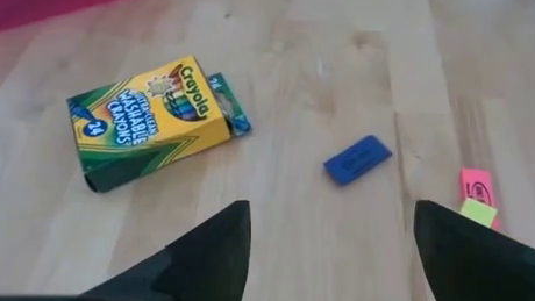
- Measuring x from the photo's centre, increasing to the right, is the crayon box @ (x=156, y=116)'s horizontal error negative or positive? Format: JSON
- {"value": "negative"}
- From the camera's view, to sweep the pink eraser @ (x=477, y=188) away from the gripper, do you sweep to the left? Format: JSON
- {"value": "no"}
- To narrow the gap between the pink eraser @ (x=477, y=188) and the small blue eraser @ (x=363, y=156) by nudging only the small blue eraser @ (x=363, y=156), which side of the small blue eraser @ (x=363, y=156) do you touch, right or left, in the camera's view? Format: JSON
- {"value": "left"}
